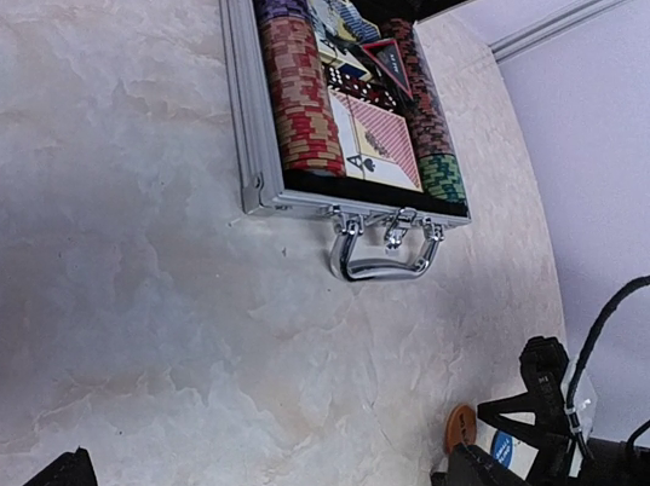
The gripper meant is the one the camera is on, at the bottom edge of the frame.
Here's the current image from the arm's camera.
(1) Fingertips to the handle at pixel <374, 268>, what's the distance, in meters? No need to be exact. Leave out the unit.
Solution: 0.20
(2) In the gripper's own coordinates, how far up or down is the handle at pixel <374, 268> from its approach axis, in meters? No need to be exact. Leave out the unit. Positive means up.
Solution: -0.03
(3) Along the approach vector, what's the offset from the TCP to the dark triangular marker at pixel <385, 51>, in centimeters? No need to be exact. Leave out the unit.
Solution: 28
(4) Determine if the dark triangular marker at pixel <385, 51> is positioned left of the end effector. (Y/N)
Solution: N
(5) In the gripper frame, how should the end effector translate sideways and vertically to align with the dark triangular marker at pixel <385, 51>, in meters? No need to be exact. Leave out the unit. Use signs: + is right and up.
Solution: (0.10, 0.11)
